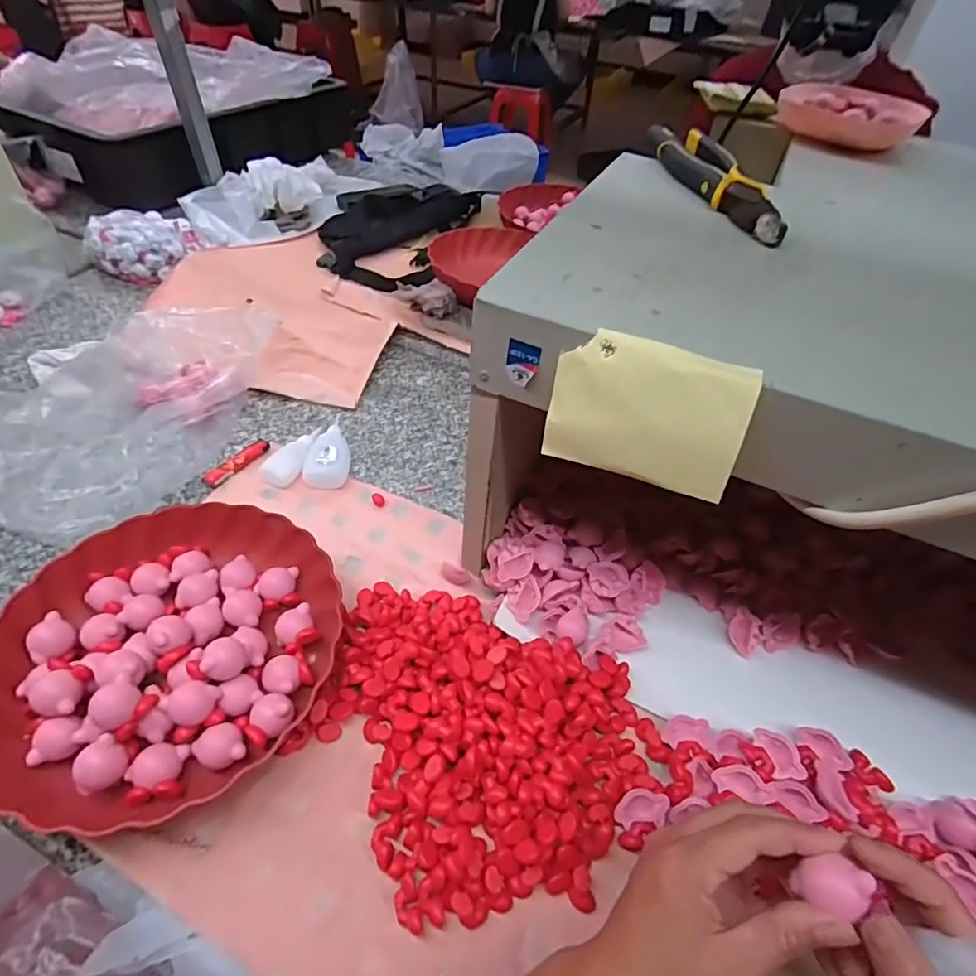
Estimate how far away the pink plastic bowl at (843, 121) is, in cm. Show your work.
Opposite edges: (777, 100), (916, 132)
True span across the line of sight ≈ 15.7 cm
Apparent span = √((916 − 777)² + (132 − 100)²) = 143 px
Focal length ≈ 530 px
Depth = focal length × true span / apparent span = 530 × 15.7 / 143 = 58.2 cm
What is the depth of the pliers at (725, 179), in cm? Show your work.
Opposite edges: (651, 126), (786, 233)
True span across the line of sight ≈ 13.6 cm
Apparent span = √((786 − 651)² + (233 − 126)²) = 172 px
Depth = focal length × true span / apparent span = 530 × 13.6 / 172 = 41.9 cm
